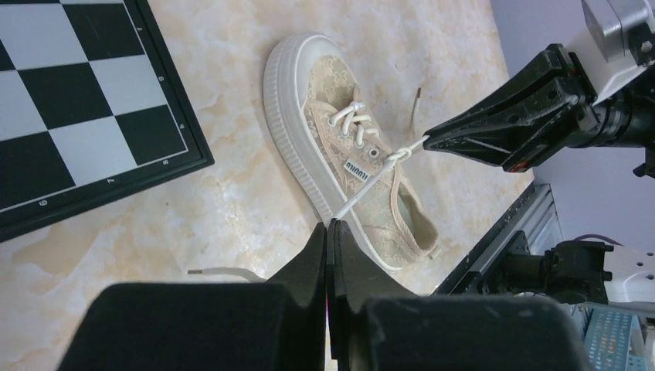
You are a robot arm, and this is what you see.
Question: How far off is the point at (390, 151) from whoever took this picture (millimetres)?
Answer: ~327 millimeters.

Question: Which is further into the scene, the point at (531, 209) or the point at (438, 52)?
Answer: The point at (531, 209).

Question: Which is at a greater distance from the camera, the point at (257, 59) or the point at (432, 170)?
Answer: The point at (432, 170).

Question: From where this photo was taken, how far away is the point at (369, 183) (millimetres)?
Answer: ~284 millimeters.

Question: How far off is the point at (503, 77) from whoever took this picture (millimetres)?
Answer: ~678 millimeters.

